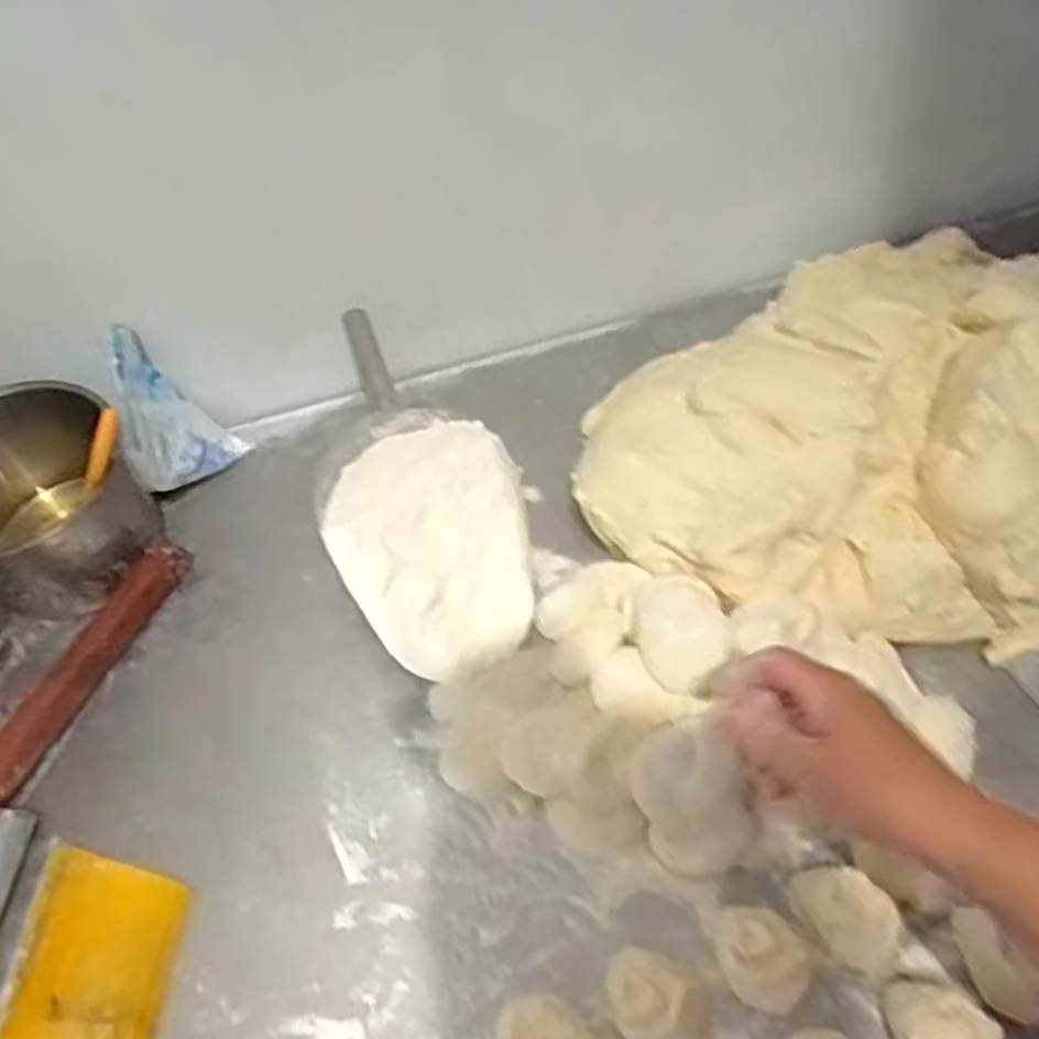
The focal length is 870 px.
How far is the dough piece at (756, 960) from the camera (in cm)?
48.6
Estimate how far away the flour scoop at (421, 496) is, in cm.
65.9
